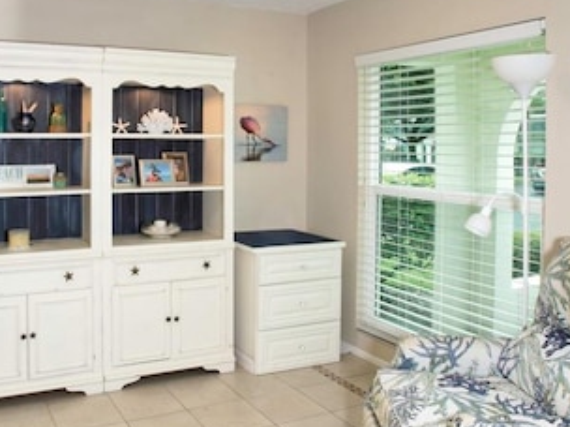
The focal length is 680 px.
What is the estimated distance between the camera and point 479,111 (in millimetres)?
3662

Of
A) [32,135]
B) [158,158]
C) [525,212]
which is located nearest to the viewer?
[525,212]

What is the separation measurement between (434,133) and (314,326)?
1480mm

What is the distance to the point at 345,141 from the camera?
4.75 meters

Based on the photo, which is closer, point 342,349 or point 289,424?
point 289,424

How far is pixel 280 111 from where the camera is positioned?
16.5 feet

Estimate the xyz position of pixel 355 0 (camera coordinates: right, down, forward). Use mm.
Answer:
(462, -1412, 4563)

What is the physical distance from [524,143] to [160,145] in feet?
7.87

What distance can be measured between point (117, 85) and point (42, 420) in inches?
74.6

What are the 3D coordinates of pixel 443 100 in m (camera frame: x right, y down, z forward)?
(0.89, -0.64, 3.91)

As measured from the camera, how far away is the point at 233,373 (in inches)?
170

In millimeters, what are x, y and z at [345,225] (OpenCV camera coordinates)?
(422, 86, 4797)

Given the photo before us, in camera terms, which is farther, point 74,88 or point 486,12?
point 74,88

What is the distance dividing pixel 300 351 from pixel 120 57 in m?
2.17

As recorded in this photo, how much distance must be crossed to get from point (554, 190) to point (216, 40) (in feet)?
8.44

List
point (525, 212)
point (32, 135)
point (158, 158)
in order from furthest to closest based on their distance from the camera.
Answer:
point (158, 158) > point (32, 135) > point (525, 212)

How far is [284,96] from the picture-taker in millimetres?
5066

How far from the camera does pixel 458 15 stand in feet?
12.2

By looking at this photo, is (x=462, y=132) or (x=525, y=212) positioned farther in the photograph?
(x=462, y=132)

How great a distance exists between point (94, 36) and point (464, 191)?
249 cm

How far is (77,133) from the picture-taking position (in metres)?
4.04

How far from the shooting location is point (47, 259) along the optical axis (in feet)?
12.3

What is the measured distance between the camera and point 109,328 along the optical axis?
3944 millimetres
